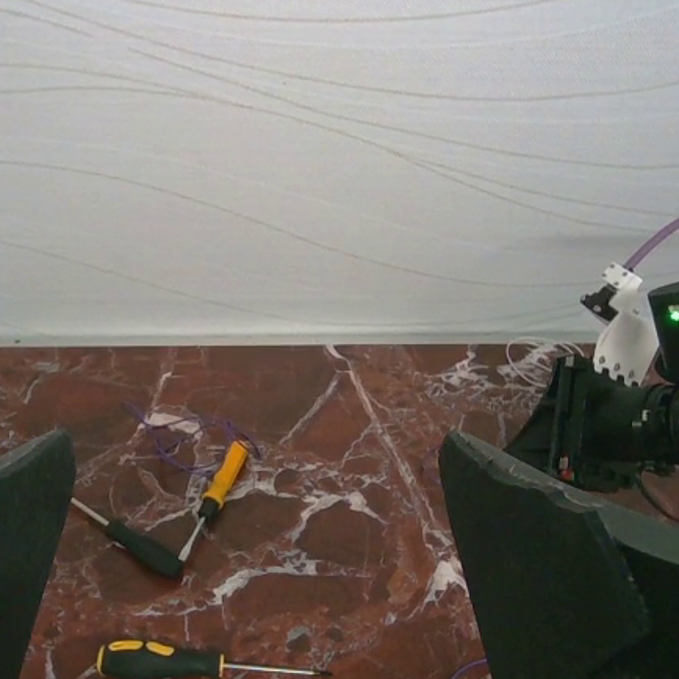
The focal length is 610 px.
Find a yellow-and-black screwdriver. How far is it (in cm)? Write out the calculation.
Pixel: (125, 661)
Edges: (97, 657), (330, 675)
Span in pixels = sqrt((330 - 97)^2 + (675 - 657)^2) = 234 px
Actual span: about 15.8 cm
Distance = focal length * actual span / span in pixels = 610 * 15.8 / 234 = 41.2 cm
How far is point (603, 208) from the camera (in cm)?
62.2
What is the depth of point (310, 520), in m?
0.516
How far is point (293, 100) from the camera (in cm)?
54.8
